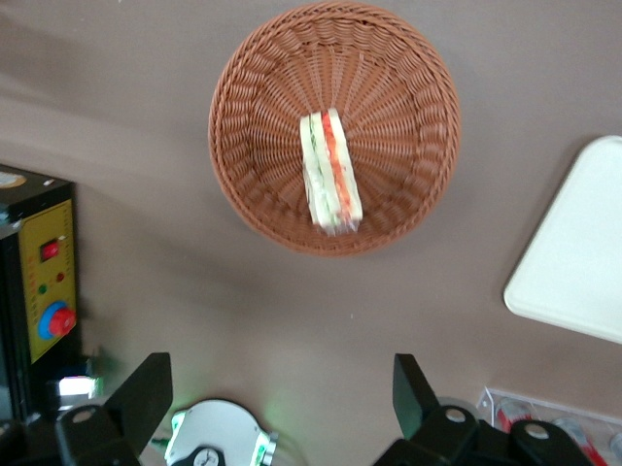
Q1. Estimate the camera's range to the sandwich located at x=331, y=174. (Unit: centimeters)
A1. The sandwich located at x=331, y=174 sits about 41.5 cm away.

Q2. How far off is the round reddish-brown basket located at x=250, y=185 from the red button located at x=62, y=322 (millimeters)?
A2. Best guess: 358 mm.

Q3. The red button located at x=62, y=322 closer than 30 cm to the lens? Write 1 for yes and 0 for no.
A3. 0

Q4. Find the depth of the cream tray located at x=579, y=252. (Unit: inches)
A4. Depth: 20.5 in.

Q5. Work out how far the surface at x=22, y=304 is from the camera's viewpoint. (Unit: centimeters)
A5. The surface at x=22, y=304 sits about 49.7 cm away.

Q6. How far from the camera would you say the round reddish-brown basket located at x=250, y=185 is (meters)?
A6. It's about 0.499 m away.

